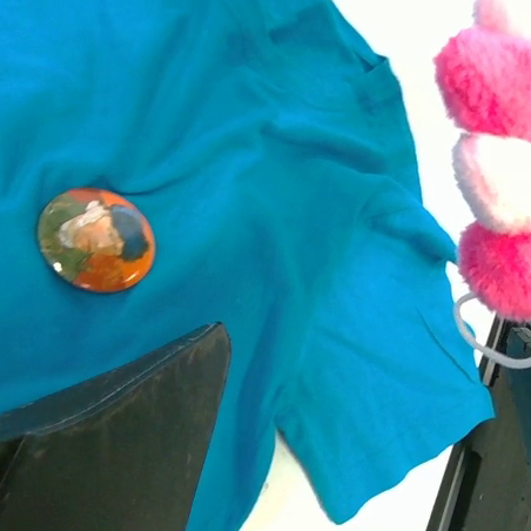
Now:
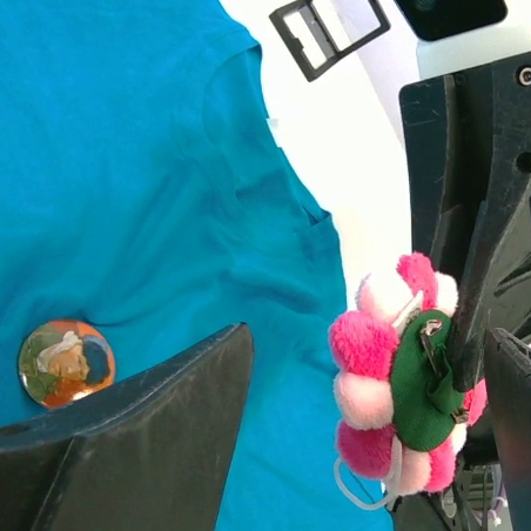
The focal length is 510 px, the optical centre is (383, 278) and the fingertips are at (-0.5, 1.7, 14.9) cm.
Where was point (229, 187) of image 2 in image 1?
[260, 26]
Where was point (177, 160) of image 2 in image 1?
out of view
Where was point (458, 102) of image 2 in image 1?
out of view
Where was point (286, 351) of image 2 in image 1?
[352, 216]
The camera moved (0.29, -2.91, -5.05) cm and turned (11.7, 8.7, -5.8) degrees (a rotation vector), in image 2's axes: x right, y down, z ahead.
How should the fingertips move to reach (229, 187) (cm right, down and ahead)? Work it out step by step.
In image 1: (260, 26)
Lens distortion: small
Without the rotation = (260, 26) rotated by (-11.7, -8.7, 5.8) degrees = (208, 123)
Shift in y = 123 − 187 = -64 px
Pixels from centre = 123 − 278 = -155 px
Depth = (focal length × move down − pixels from centre × move ahead) ÷ shift = (510 × (-2.91) − (-155) × (-5.05)) ÷ (-64) = (-1484.1 − 782.75) ÷ (-64) = -2266.85 ÷ (-64) = 35.4 cm
Right of the camera = (x − centre x) × depth ÷ focal length = (229 − 383) × 35.4 ÷ 510 = -10.7 cm
Down from the camera = (y − centre y) × depth ÷ focal length = (187 − 278) × 35.4 ÷ 510 = -6.3 cm
Offset = (right, down, depth) − fingertips = (-10.7, -6.3, 35.4) − (-0.5, 1.7, 14.9) = (-10.2, -8.0, 20.5) cm
If I closed now, would that point be between the fingertips? no
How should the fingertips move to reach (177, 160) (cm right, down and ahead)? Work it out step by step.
In image 1: out of view, so can't triangulate
Depth by eye ≈ 31.9 cm
Right of the camera = (x − centre x) × depth ÷ focal length = (177 − 383) × 31.9 ÷ 510 = -12.9 cm
Down from the camera = (y − centre y) × depth ÷ focal length = (160 − 278) × 31.9 ÷ 510 = -7.4 cm
Offset = (right, down, depth) − fingertips = (-12.9, -7.4, 31.9) − (-0.5, 1.7, 14.9) = (-12.4, -9.1, 17.0) cm
If I closed now, would that point be between the fingertips? no
